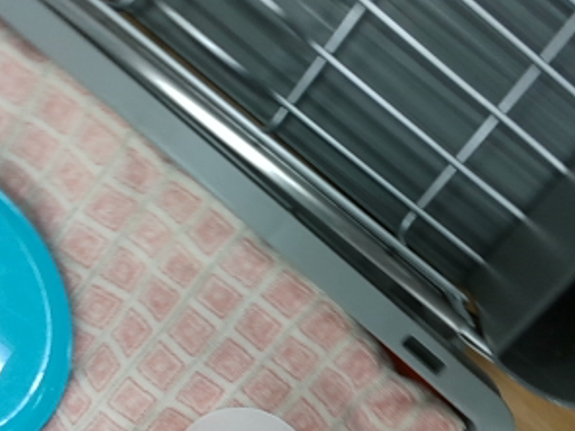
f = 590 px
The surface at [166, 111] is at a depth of 24 centimeters.
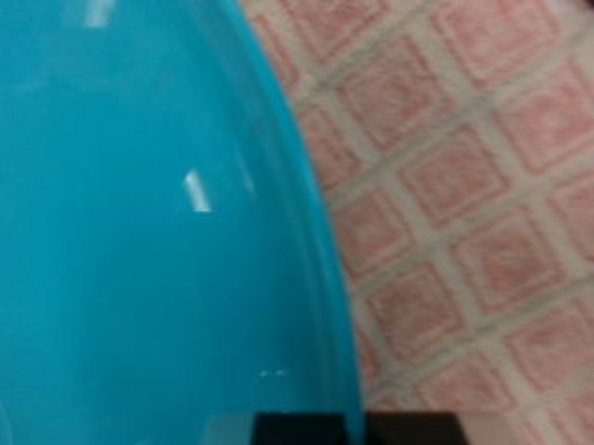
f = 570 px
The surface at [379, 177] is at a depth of 12 centimeters.
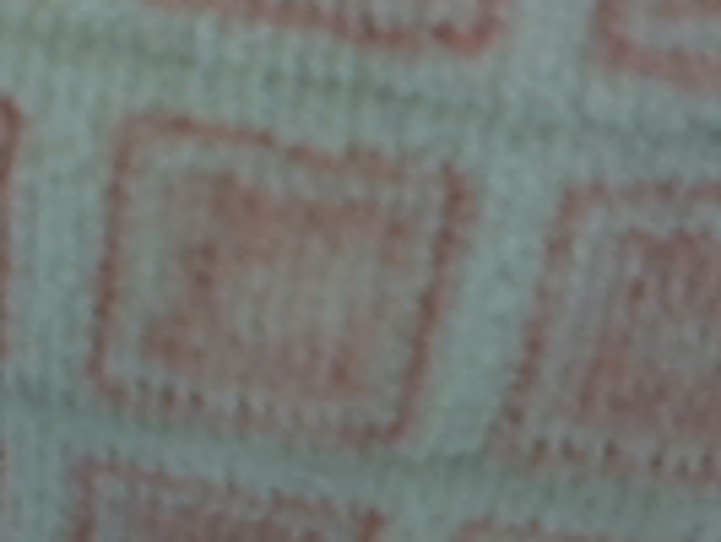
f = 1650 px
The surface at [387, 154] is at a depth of 8 centimeters.
